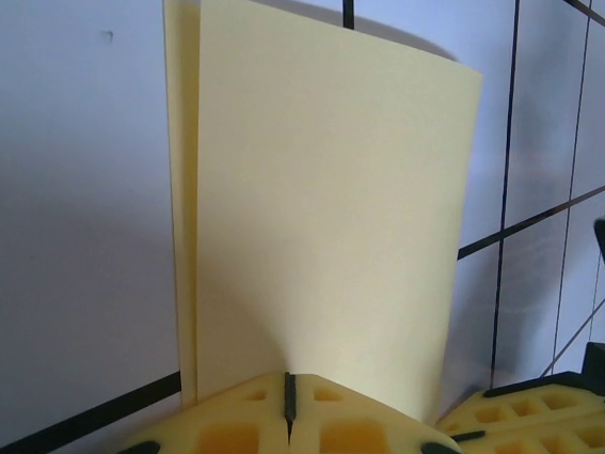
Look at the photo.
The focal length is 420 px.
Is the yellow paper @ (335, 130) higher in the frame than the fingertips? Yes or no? Yes.
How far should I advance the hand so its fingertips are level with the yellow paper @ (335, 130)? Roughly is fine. 2 cm.
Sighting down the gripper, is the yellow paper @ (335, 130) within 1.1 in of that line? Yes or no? No.
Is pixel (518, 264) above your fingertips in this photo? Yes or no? Yes.
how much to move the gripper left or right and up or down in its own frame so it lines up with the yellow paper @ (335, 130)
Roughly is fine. Right by 1 cm / up by 5 cm.
